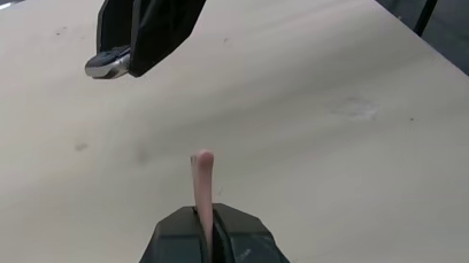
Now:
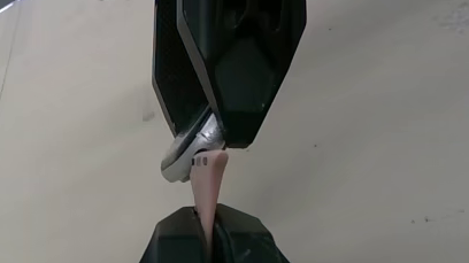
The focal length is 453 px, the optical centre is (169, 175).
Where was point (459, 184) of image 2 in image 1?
[321, 238]
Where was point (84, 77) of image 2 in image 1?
[28, 101]
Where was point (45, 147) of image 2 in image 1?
out of view
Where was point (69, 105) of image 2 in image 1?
[10, 124]
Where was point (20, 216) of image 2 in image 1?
out of view
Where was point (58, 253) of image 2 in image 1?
out of view
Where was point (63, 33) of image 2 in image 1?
[16, 57]
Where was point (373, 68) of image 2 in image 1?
[275, 137]
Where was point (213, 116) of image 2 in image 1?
moved
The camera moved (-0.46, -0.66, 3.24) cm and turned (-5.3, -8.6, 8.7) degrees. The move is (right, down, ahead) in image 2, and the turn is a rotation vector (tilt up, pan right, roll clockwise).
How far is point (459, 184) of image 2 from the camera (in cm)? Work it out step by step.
Match in image 1: (321, 238)
Lens distortion: too large to triangulate
Depth ≈ 17.0 cm
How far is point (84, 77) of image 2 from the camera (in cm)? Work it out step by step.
Match in image 1: (28, 101)
Lens distortion: small
With the camera's turn undone = (28, 101) rotated by (5.3, 8.6, -8.7) degrees = (85, 78)
Shift in x = 85 − 84 = 1 px, too small to triangulate
Depth ≈ 37.3 cm
